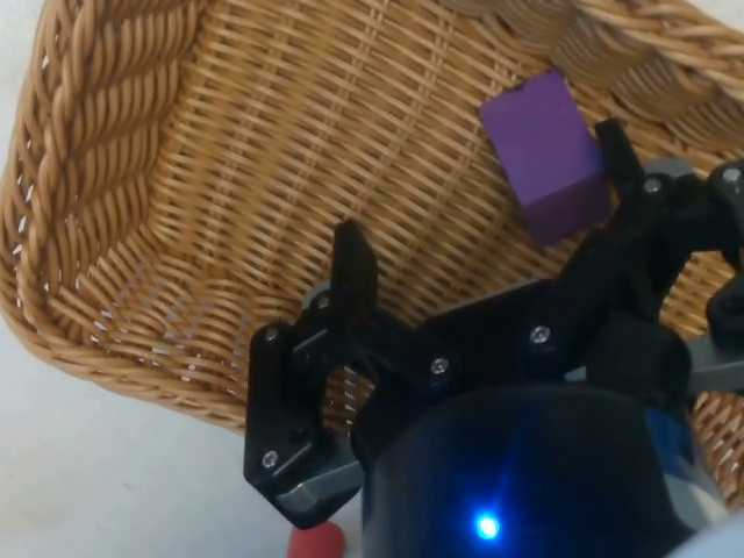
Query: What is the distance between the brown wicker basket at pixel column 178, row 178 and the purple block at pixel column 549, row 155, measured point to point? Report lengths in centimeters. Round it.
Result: Around 14 centimeters.
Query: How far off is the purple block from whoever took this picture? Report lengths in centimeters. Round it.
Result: Somewhere near 24 centimeters.
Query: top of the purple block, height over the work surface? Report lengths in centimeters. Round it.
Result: It reaches 3 centimeters.
